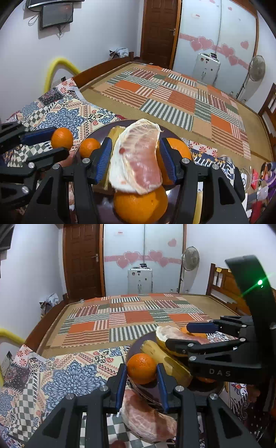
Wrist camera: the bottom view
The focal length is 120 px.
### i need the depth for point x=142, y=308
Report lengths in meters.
That's 0.901 m.

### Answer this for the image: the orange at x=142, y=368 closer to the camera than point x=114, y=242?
Yes.

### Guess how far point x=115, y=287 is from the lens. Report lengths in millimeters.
1895 mm or so.

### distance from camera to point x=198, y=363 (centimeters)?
About 8.8 cm from the camera.

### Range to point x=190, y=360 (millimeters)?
95 mm from the camera.

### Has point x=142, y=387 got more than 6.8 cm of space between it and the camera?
Yes.

